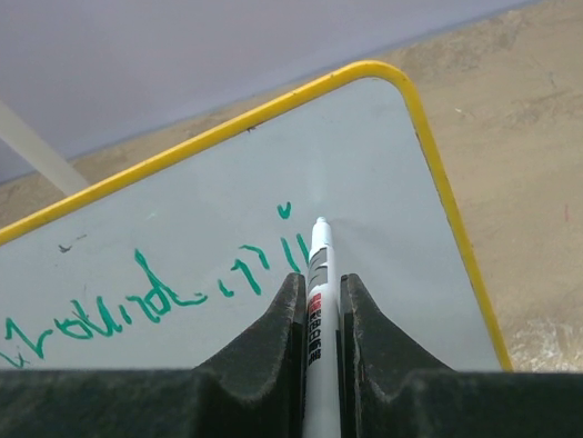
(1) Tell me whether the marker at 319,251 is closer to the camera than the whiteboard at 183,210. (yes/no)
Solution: Yes
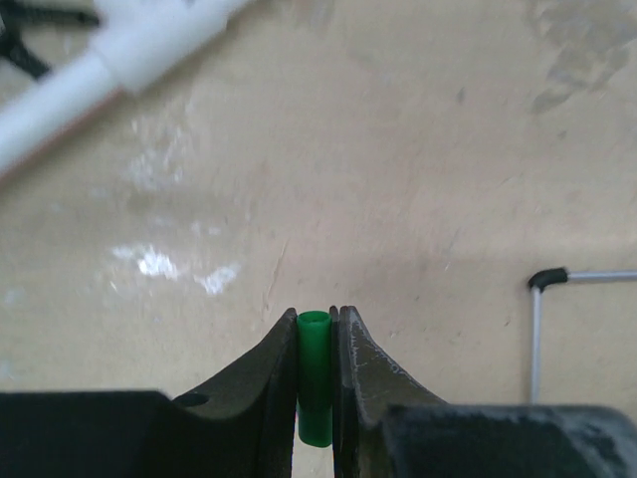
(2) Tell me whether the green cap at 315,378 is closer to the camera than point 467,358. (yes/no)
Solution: Yes
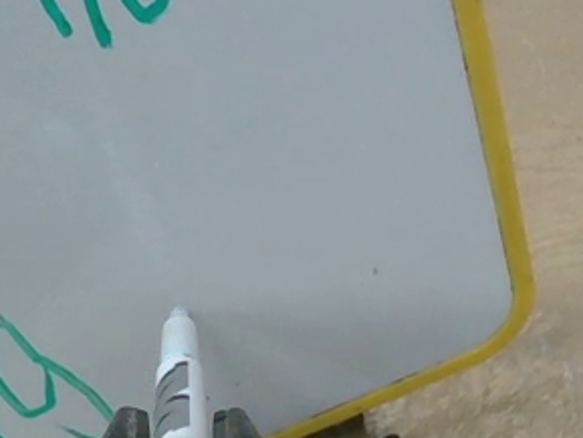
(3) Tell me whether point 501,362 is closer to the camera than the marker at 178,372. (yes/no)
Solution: No
